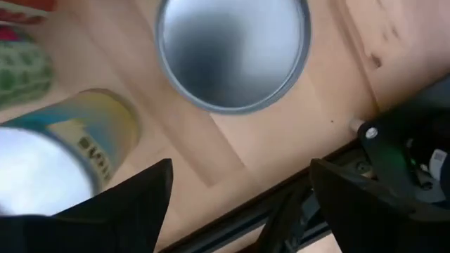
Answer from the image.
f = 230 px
Query: Give me the side offset to the can at 67,143, measured from the fingertips.
Result: left by 9.0 centimeters
Query: How far must I push the gripper forward so the fingertips line up with the can at 67,143?
Result: 0.9 centimeters
Query: What vertical jog, in the gripper's own frame, puts the fingertips in line with the can at 67,143?
Result: up by 0.8 centimeters
